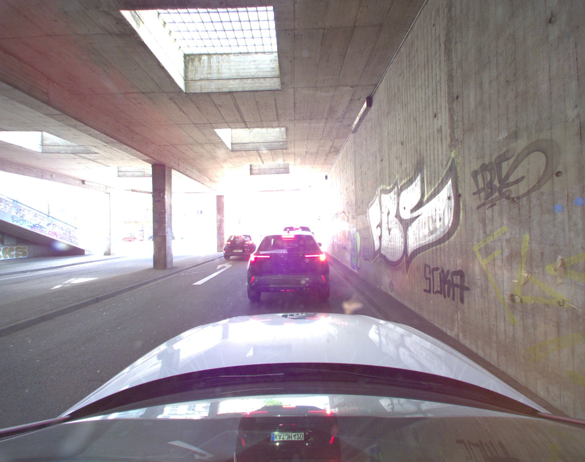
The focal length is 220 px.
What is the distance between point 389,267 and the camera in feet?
15.8

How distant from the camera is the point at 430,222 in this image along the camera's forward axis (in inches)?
131

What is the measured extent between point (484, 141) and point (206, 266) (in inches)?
374

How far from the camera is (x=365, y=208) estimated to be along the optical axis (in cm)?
634

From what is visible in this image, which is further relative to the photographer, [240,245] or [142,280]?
[240,245]

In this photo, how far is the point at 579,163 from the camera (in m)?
1.58

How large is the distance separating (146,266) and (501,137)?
1196 cm

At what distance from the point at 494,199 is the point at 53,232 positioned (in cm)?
2045

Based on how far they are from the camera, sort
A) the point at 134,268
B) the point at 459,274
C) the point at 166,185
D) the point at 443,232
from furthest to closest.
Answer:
1. the point at 134,268
2. the point at 166,185
3. the point at 443,232
4. the point at 459,274

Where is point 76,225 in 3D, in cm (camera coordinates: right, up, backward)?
(-1688, 33, -1681)

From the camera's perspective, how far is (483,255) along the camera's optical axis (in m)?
2.41

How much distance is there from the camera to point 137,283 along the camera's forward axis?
6.14 metres

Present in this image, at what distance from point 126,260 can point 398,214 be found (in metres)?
15.3

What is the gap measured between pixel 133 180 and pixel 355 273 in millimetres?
14287

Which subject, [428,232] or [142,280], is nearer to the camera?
[428,232]

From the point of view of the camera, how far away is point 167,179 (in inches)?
343

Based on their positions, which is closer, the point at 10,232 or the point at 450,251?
the point at 450,251

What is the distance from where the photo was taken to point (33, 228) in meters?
12.5

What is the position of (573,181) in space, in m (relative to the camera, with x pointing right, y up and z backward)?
(2.06, 0.35, -1.62)

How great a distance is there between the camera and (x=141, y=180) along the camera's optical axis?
44.5 feet

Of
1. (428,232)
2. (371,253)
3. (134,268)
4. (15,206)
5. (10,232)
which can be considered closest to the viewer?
(428,232)

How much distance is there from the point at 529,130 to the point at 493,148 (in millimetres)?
331

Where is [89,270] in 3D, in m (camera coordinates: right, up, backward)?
(-8.92, -1.74, -9.45)
